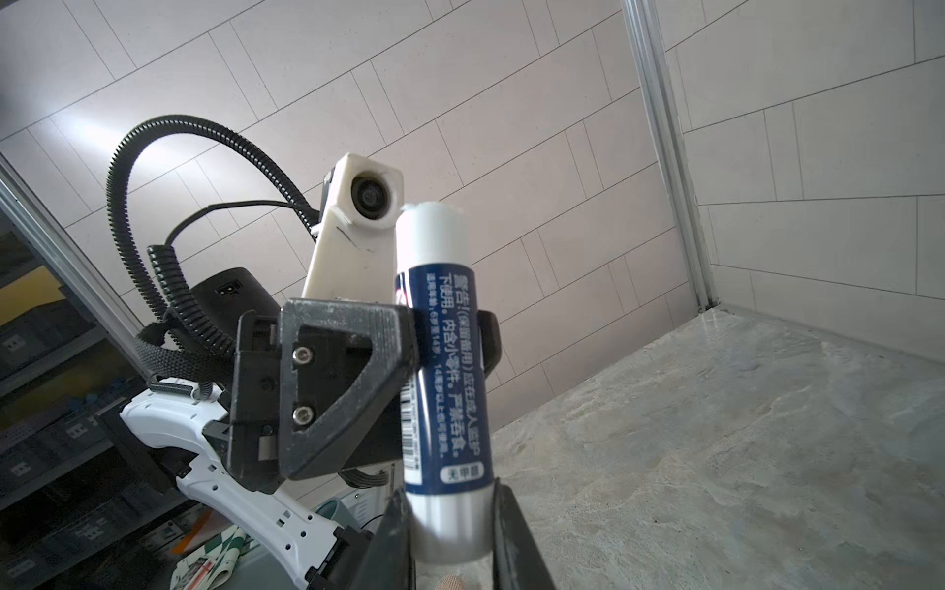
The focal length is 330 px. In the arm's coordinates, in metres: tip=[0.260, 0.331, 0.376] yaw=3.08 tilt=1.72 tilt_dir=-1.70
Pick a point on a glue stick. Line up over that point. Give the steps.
Glue stick: pixel (444, 421)
Spot straight below the gripper: (451, 508)
Offset right in the picture ≈ 0.010 m, ignoring height (the point only appears left of the landing spot because of the viewpoint)
Offset up in the picture ≈ 0.001 m
Picture right, in the arm's axes = (cos(yaw), sin(yaw)) = (cos(3.08), sin(3.08)) = (-0.998, 0.062)
Picture up, in the arm's axes = (-sin(yaw), cos(yaw)) = (-0.062, -0.998)
Move = offset right · picture right + offset up · picture up = 0.010 · (-0.998, 0.062) + 0.001 · (-0.062, -0.998) = (-0.010, 0.000) m
Target = tip + move = (0.260, 0.331) + (-0.010, 0.000) = (0.250, 0.331) m
Length of the move = √((-0.010)² + 0.000²) = 0.010 m
Lined up already (within 0.02 m)? 0.010 < 0.02, so yes
